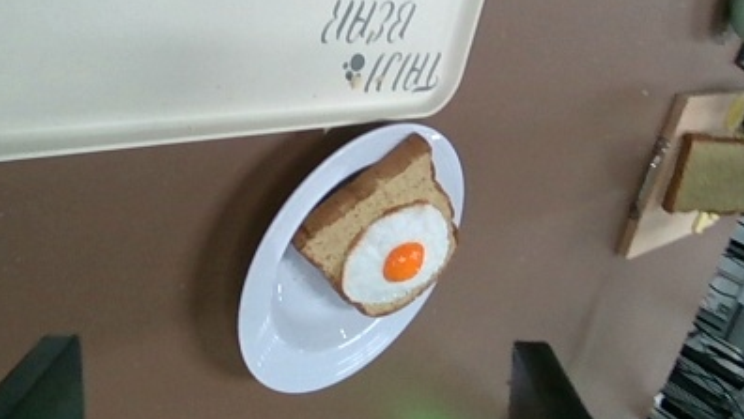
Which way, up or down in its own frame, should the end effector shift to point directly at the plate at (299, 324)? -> Down.
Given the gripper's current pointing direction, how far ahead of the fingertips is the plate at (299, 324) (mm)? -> Approx. 357 mm.
